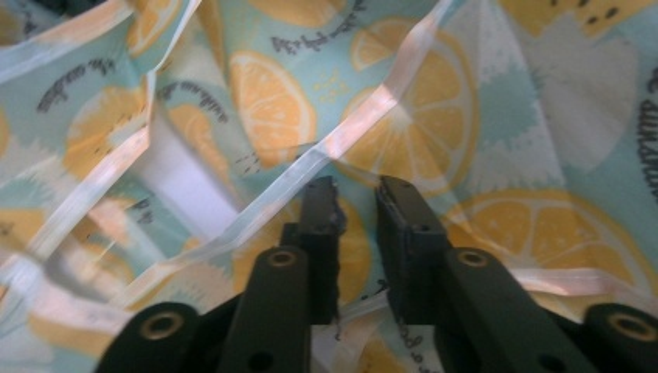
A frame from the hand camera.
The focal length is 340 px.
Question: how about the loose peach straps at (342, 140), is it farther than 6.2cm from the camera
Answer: Yep.

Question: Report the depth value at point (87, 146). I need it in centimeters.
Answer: 10.6cm.

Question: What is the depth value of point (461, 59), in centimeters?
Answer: 9.2cm.

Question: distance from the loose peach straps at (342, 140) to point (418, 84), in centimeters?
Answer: 3.1cm.

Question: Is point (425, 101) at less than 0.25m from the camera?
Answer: Yep.

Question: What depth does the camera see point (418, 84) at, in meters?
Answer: 0.103m.

